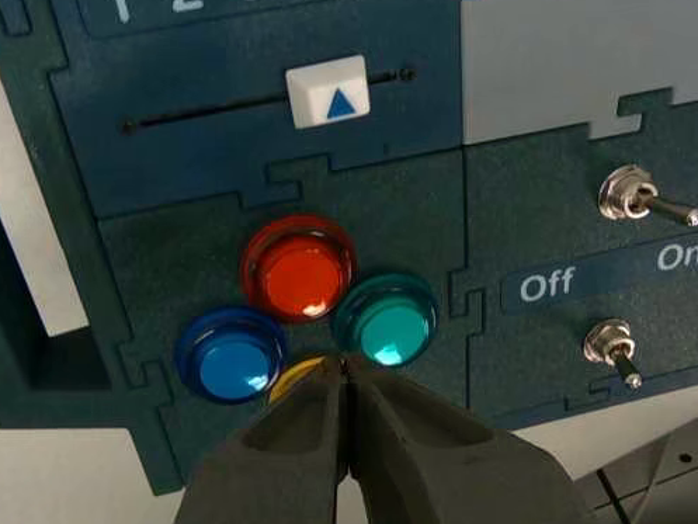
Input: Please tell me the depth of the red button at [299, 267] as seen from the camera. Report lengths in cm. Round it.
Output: 16
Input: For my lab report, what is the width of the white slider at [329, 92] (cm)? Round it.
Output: 2
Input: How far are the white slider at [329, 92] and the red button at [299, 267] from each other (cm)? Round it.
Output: 5
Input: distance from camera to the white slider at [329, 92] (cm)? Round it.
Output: 13
